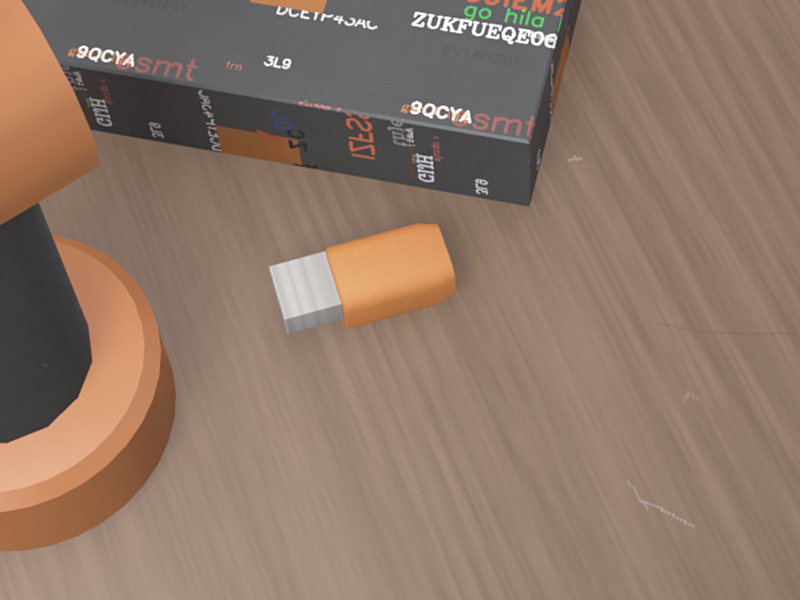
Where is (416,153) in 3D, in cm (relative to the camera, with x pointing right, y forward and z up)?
(0.5, 58.9, 4.5)

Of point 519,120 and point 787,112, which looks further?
point 787,112

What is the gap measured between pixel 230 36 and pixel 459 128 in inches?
3.12

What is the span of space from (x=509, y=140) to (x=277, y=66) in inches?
2.98

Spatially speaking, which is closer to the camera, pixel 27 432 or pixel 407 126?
pixel 27 432

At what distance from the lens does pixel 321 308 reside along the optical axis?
567 mm

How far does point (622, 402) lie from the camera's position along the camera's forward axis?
564 millimetres

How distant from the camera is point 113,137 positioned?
62.2cm

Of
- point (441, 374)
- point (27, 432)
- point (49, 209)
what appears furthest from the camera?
point (49, 209)

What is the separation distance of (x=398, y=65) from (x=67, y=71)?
10.3 centimetres

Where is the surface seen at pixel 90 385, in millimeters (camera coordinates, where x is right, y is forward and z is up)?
(-86, 537, -24)

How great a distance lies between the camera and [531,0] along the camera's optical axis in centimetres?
59.5

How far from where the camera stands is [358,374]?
22.59 inches

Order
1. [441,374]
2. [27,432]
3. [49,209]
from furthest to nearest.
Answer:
[49,209] > [441,374] > [27,432]

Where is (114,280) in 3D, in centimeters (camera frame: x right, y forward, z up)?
(-8.2, 55.4, 0.6)

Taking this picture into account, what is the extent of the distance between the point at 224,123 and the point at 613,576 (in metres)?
0.18

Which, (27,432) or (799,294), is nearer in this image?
(27,432)

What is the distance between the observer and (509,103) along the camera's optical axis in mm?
576

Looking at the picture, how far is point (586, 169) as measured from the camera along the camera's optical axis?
1.987 feet

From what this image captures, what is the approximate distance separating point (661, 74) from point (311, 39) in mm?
115

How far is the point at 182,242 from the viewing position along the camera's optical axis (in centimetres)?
60.1

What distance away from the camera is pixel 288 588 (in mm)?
541

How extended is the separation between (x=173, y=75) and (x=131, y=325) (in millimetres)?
87
